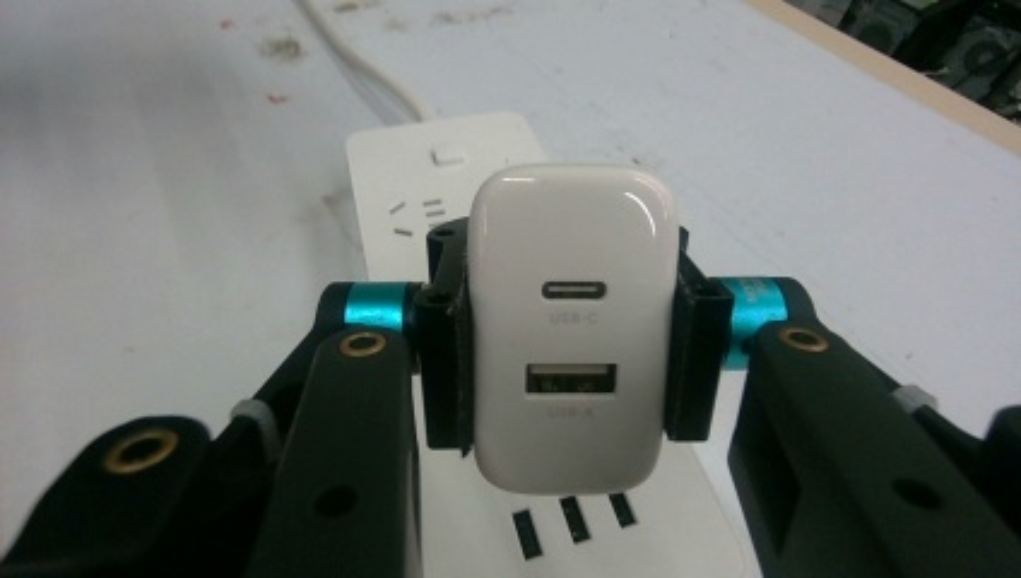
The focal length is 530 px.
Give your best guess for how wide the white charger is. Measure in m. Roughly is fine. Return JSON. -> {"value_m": 0.03}
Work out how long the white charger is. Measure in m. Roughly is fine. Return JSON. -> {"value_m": 0.06}
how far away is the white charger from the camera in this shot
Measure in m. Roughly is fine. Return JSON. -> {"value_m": 0.09}
